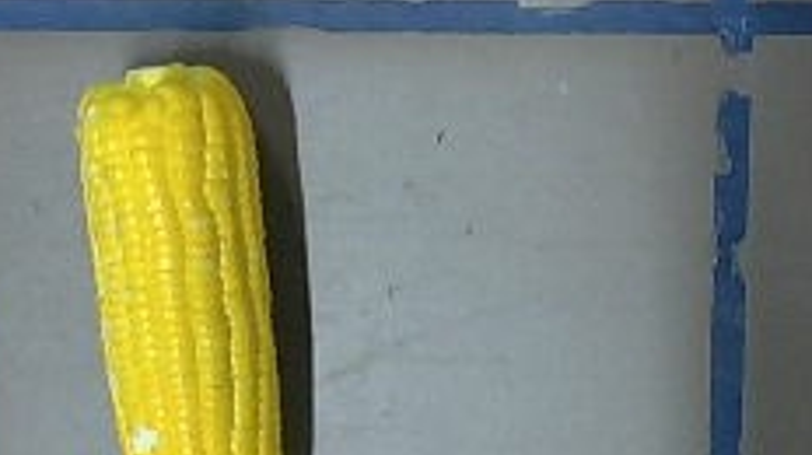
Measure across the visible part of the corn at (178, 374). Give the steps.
True span ≈ 4.6 cm
Edges: (110, 383), (273, 363)
Span in the image = sqrt((273 - 110)^2 + (383 - 363)^2) = 164 px
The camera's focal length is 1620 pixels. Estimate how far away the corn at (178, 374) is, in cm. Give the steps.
Depth = focal length * true span / span in the image = 1620 * 4.6 / 164 = 45.4 cm
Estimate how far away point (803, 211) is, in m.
0.485
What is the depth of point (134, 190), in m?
0.445
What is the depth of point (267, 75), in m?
0.482
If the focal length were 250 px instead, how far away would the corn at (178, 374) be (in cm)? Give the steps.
Depth = focal length * true span / span in the image = 250 * 4.6 / 164 = 7.0 cm
